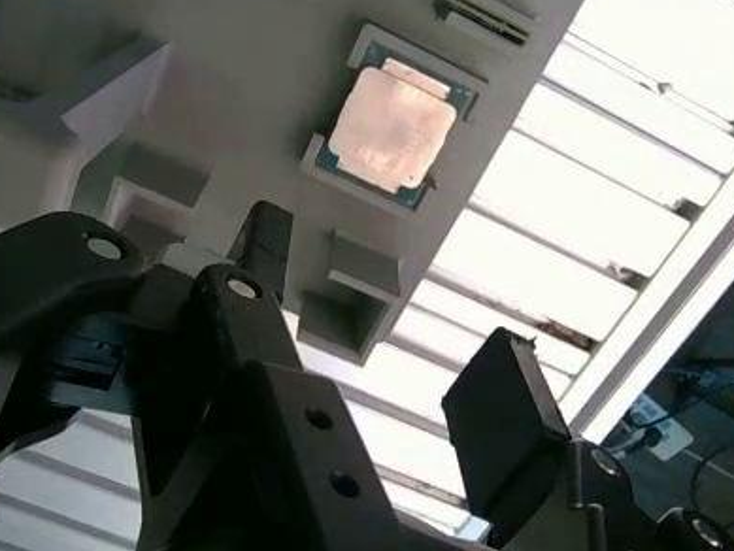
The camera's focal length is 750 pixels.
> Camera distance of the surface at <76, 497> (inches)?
I'd say 16.4 in.
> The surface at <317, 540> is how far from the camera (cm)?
6.7 cm or so.
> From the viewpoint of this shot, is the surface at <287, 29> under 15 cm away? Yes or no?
No
